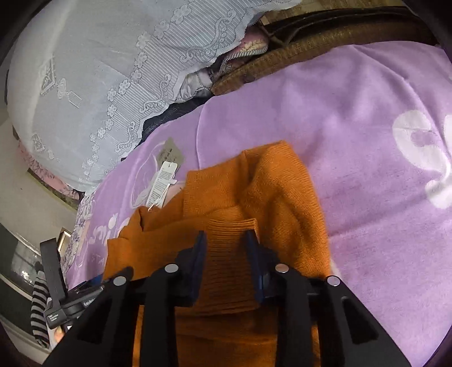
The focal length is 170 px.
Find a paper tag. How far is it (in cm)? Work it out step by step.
Pixel: (165, 176)
Edges: (153, 206), (173, 162)
Span in pixels = √((173 − 153)² + (206 − 162)²) = 48 px
Physical span ≈ 6.6 cm
Depth = focal length × physical span / span in pixels = 170 × 6.6 / 48 = 23.4 cm
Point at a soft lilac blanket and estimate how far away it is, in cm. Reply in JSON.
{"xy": [364, 115], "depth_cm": 8.5}
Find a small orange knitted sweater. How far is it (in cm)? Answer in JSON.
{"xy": [262, 190], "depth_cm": 10.6}
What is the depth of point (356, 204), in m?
0.078
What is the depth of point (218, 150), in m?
0.171
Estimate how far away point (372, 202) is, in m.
0.071
